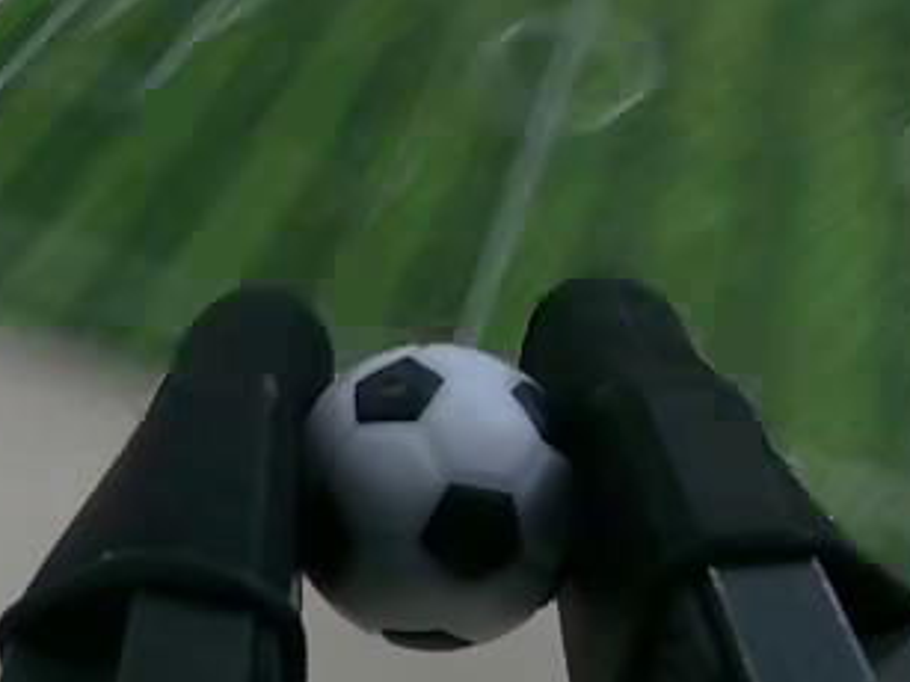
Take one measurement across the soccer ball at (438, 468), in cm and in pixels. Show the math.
Real size ≈ 2.1 cm
Edges: (438, 345), (438, 647)
Apparent size = 647 − 345 = 302 px
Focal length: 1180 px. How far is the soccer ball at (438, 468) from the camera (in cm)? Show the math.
Depth = focal length × real size ÷ apparent size = 1180 × 2.1 ÷ 302 = 8.2 cm
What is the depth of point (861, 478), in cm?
16.8
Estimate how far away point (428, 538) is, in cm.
7.7
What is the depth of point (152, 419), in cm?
7.7
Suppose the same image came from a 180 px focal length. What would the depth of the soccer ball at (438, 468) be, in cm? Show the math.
Depth = focal length × real size ÷ apparent size = 180 × 2.1 ÷ 302 = 1.3 cm
